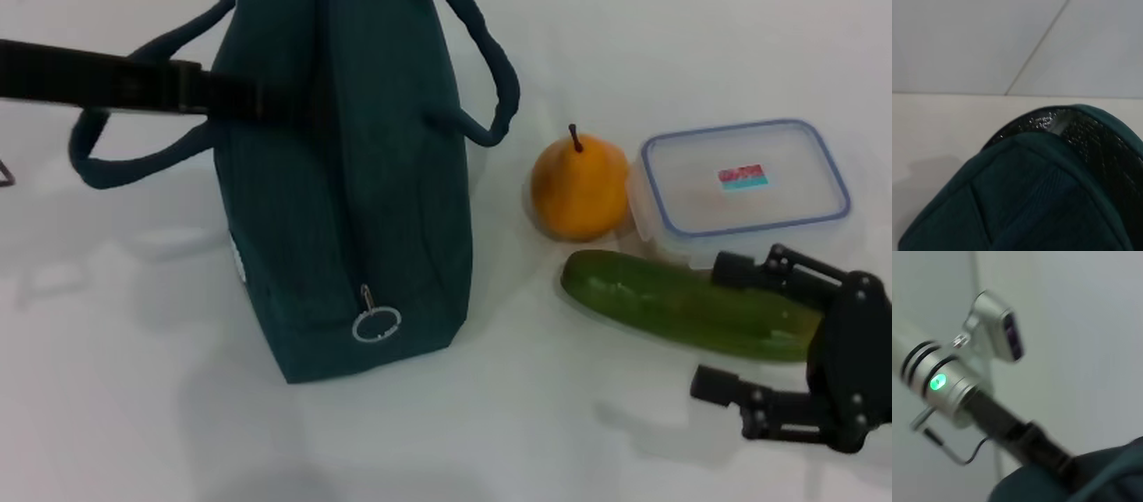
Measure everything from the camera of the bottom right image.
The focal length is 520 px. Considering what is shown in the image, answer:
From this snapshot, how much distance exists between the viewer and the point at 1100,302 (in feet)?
2.960

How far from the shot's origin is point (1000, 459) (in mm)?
1446

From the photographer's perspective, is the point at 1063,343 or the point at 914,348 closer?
the point at 914,348

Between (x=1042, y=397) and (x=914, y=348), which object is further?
(x=1042, y=397)

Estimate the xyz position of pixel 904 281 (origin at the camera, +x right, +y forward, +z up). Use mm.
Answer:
(-299, 1378, 252)

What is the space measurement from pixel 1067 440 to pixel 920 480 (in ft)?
1.650

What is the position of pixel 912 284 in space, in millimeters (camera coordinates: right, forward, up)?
(-279, 1382, 245)

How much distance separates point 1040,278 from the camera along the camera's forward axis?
3.554 ft

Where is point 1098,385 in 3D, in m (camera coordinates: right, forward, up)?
(0.143, 0.952, -0.015)

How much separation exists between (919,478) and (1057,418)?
1.604ft

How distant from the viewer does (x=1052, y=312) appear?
106.1 centimetres

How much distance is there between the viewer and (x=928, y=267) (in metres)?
1.390

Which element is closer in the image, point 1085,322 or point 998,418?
point 998,418

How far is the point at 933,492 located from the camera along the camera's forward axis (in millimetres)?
1414

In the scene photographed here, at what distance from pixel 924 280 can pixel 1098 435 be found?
672 mm

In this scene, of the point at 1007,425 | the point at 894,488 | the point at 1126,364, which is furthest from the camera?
the point at 894,488

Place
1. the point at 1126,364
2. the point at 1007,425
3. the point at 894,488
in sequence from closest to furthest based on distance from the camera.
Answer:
the point at 1007,425 < the point at 1126,364 < the point at 894,488

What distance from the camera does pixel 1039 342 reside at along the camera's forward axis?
1.136 metres

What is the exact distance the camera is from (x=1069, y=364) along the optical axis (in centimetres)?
103.4

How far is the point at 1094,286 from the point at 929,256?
2.050 feet

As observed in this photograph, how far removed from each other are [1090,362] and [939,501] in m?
0.675

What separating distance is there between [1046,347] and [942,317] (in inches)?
15.90

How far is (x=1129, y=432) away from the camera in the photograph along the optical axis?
89.2 cm
